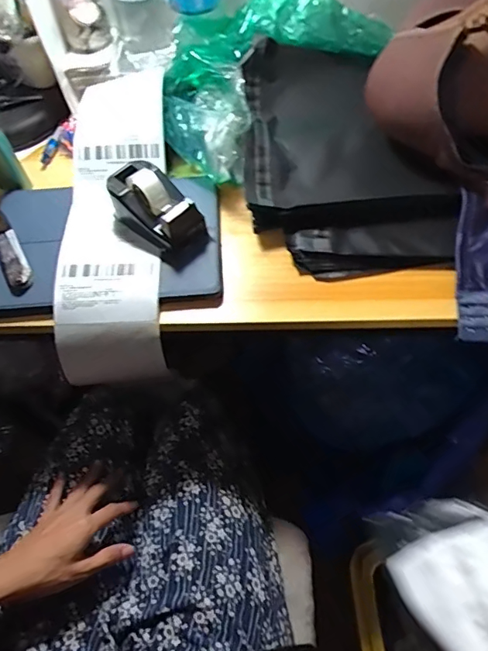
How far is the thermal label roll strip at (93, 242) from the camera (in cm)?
52.9
